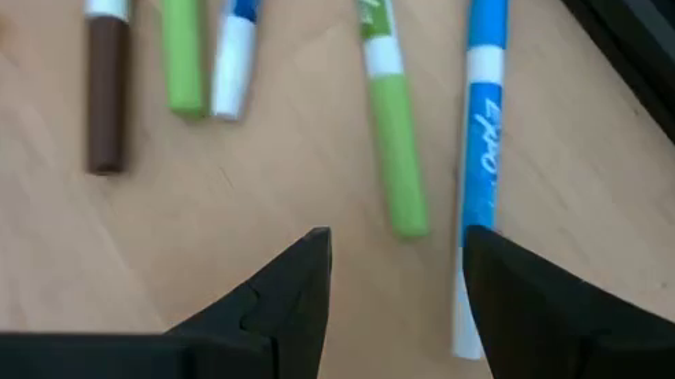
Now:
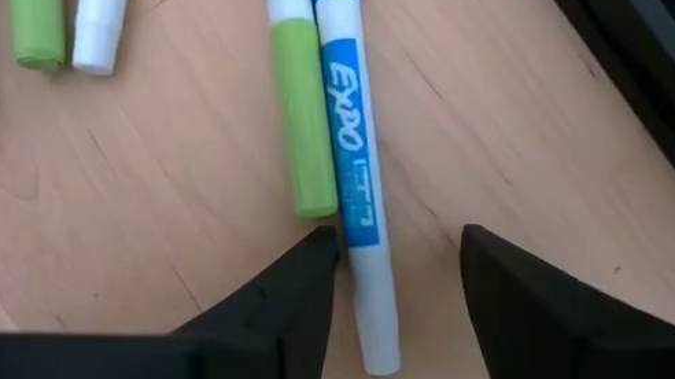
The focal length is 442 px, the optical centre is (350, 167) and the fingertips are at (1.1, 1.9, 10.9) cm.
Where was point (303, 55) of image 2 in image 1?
[396, 104]
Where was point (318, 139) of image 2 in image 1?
[411, 172]
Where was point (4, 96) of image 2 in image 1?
[155, 138]
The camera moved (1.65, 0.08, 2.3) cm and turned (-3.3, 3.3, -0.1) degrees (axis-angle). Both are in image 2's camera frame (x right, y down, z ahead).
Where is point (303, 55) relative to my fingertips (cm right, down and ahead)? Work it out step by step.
In image 1: (396, 104)
Lens distortion: small
Corrected for the turn = (396, 104) rotated by (3.3, -3.3, 0.1) degrees = (371, 78)
Disparity in x = 371 - 303 = 68 px
Pixels from centre = 371 - 350 = 21 px
Depth = (focal length · move right - pixels from centre · move ahead) / disparity = (442 · 1.65 - 21 · 2.3) / 68 = (729.3 - 48.3) / 68 = 681 / 68 = 10.0 cm
Right of the camera = (x - centre x) · depth / focal length = (303 - 350) · 10.0 / 442 = -1.1 cm
Down from the camera = (y - centre y) · depth / focal length = (55 - 167) · 10.0 / 442 = -2.5 cm
Offset = (right, down, depth) - fingertips = (-1.1, -2.5, 10.0) - (1.1, 1.9, 10.9) = (-2.2, -4.4, -0.9) cm
Would the fingertips close on that exact spot? no
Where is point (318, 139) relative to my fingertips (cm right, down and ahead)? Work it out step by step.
In image 1: (411, 172)
Lens distortion: small
Corrected for the turn = (411, 172) rotated by (3.3, -3.3, 0.1) degrees = (385, 147)
Disparity in x = 385 - 318 = 67 px
Pixels from centre = 385 - 350 = 35 px
Depth = (focal length · move right - pixels from centre · move ahead) / disparity = (442 · 1.65 - 35 · 2.3) / 67 = (729.3 - 80.5) / 67 = 648.8 / 67 = 9.7 cm
Right of the camera = (x - centre x) · depth / focal length = (318 - 350) · 9.7 / 442 = -0.7 cm
Down from the camera = (y - centre y) · depth / focal length = (139 - 167) · 9.7 / 442 = -0.6 cm
Offset = (right, down, depth) - fingertips = (-0.7, -0.6, 9.7) - (1.1, 1.9, 10.9) = (-1.8, -2.5, -1.2) cm
Would the fingertips close on that exact spot? no
